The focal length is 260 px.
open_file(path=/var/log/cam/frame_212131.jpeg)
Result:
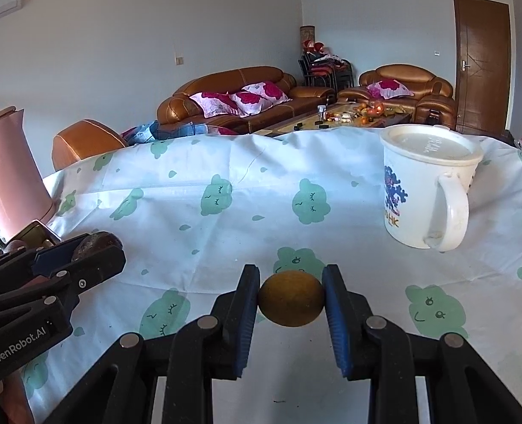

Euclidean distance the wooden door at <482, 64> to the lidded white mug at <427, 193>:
4.16m
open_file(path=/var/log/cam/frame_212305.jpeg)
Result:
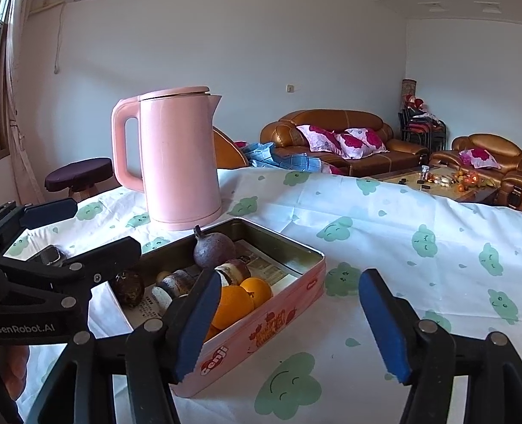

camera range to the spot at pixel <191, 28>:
2.06m
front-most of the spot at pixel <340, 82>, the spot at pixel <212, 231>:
The spot at pixel <212, 231>
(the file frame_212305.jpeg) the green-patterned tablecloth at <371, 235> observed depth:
0.38m
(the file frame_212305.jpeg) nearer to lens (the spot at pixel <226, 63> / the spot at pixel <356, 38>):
The spot at pixel <226, 63>
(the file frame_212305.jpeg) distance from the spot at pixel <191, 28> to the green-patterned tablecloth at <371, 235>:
2.63m
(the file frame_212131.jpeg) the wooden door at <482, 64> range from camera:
2.25m
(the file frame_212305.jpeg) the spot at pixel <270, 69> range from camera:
2.62m
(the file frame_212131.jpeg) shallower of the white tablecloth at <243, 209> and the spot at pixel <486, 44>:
The white tablecloth at <243, 209>
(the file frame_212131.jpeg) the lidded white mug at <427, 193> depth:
0.18m
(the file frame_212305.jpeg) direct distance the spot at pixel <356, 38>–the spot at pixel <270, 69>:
1.59m
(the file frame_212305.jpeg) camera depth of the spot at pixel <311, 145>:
2.40m
